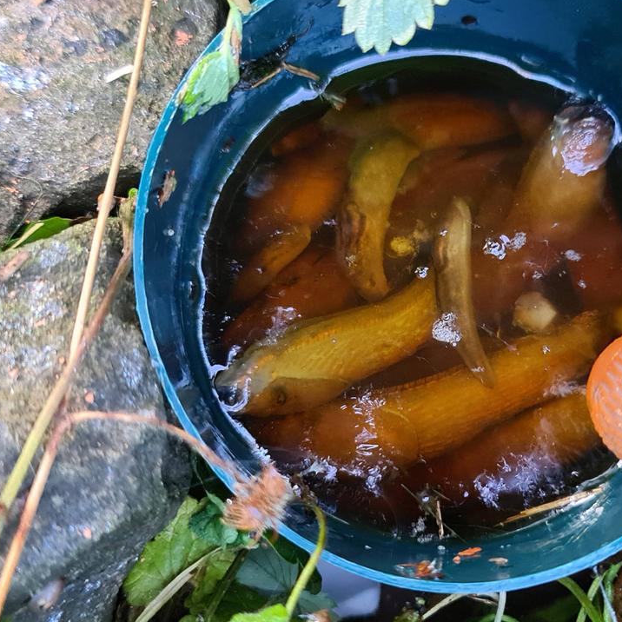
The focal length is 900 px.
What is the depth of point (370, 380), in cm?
17.7
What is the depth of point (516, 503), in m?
0.173
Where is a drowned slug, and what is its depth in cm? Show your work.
Pixel: (439, 403)
Endpoints: (267, 446), (603, 342)
Span in the image = sqrt((603 - 267)**2 + (446 - 342)**2) = 352 px
Physical span ~ 6.9 cm
Depth = focal length * physical span / span in the image = 900 * 6.9 / 352 = 17.6 cm
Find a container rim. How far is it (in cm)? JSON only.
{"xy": [526, 577], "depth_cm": 13.2}
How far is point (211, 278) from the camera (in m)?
0.173
